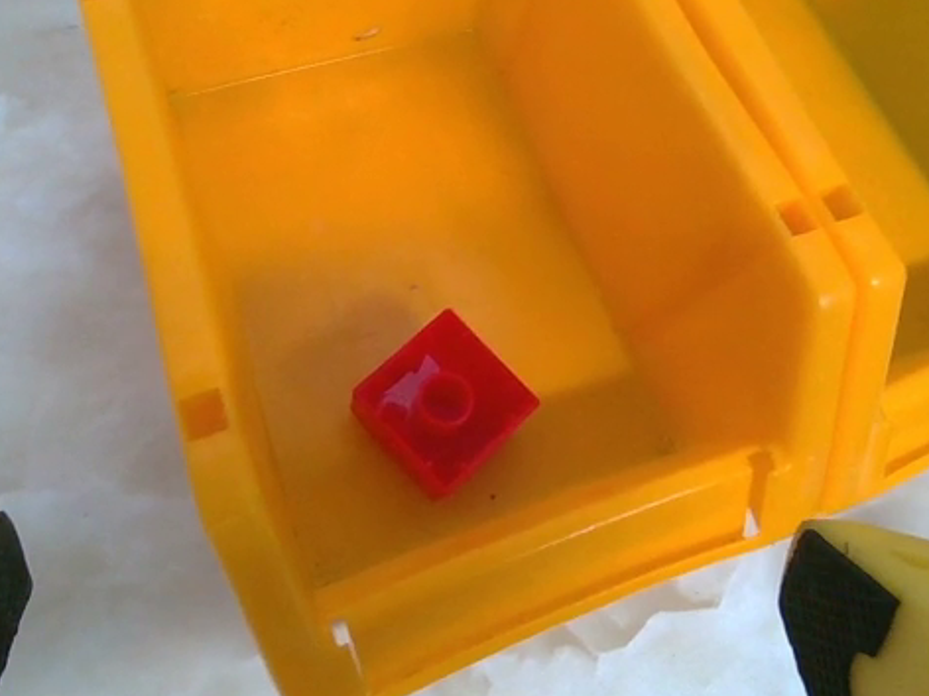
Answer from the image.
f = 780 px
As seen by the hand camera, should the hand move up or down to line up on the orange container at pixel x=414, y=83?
up

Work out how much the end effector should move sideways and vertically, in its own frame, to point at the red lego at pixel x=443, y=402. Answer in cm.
1.0 to the right / 3.6 down

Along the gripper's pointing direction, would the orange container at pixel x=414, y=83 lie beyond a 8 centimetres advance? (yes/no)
yes

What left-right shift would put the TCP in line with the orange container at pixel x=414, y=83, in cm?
0.4 to the right

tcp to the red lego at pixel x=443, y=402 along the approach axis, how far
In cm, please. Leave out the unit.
8.2

